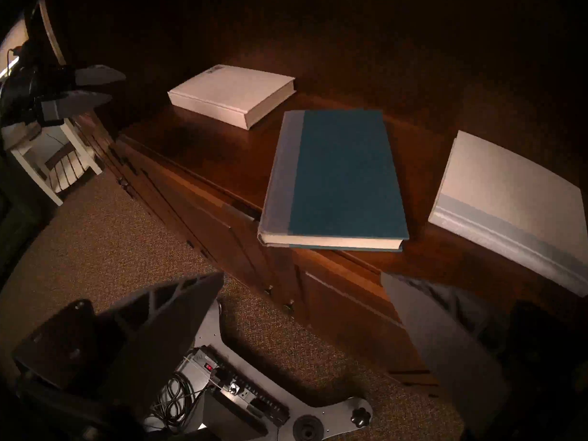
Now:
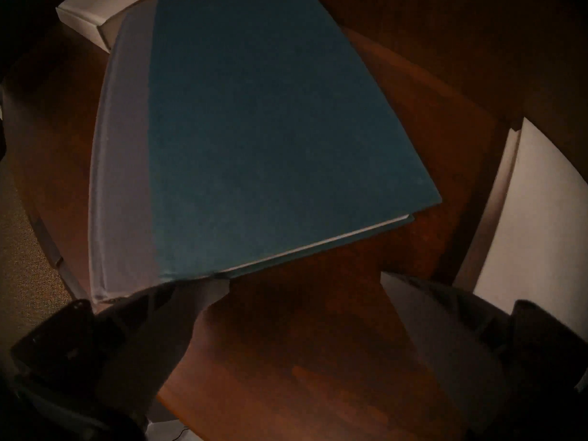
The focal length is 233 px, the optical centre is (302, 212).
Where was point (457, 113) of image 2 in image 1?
[424, 137]
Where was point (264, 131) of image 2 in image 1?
[351, 151]
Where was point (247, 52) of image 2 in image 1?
[334, 127]
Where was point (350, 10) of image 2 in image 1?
[364, 101]
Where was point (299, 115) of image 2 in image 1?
[361, 145]
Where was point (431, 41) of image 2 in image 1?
[405, 108]
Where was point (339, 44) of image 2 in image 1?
[367, 119]
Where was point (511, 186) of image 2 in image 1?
[451, 158]
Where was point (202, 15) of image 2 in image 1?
[306, 113]
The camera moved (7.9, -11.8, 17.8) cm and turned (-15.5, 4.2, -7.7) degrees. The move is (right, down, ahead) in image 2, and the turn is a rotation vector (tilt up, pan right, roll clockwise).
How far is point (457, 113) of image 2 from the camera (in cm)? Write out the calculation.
Match in image 1: (424, 137)
Lens distortion: too large to triangulate
Depth by eye ≈ 16.9 cm
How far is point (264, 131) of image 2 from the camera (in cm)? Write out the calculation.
Match in image 1: (351, 151)
Lens distortion: small
Without the rotation = (351, 151) rotated by (15.5, -4.2, 7.7) degrees = (351, 85)
Parallax in x = 351 - 264 = 87 px
Pixels from centre = 351 - 302 = 49 px
Depth = (focal length * move right - pixels from centre * move ahead) / parallax = (233 * 7.9 - 49 * 17.8) / 87 = (1840.7 - 872.2) / 87 = 968.5 / 87 = 11.1 cm
